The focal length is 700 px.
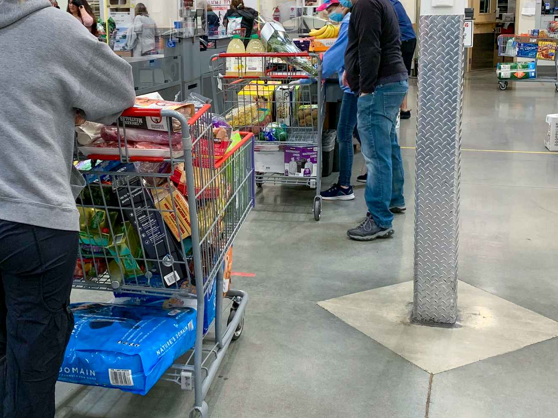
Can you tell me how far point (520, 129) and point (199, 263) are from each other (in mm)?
7119

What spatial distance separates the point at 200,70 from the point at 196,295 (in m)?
6.46

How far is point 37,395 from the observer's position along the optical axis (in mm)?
1877

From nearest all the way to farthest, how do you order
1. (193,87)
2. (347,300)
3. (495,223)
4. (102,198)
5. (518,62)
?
(102,198) → (347,300) → (495,223) → (193,87) → (518,62)

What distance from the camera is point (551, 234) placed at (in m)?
4.73

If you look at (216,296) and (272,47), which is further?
(272,47)

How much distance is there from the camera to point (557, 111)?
9972 mm

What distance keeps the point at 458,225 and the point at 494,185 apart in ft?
9.51

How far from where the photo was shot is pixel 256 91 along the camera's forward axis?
207 inches

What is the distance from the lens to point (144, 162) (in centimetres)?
225

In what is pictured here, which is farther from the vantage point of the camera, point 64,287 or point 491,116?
point 491,116

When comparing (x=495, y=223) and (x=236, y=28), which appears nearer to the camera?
(x=495, y=223)

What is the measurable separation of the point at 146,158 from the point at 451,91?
5.19 ft

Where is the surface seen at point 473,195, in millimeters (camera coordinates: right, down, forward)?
(1527, -117, 5688)

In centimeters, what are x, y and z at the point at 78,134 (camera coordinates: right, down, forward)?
(-61, -22, 209)

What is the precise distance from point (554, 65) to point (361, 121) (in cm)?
1095

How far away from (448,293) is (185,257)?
1.49 metres

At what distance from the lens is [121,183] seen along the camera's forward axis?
2247 mm

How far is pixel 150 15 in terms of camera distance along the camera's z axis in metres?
7.64

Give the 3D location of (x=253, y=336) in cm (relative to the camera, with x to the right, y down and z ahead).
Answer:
(-12, 57, 324)

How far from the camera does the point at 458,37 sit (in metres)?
3.07

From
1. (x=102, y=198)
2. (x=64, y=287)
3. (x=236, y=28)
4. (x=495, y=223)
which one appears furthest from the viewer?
(x=236, y=28)

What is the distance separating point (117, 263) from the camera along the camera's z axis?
7.78 feet
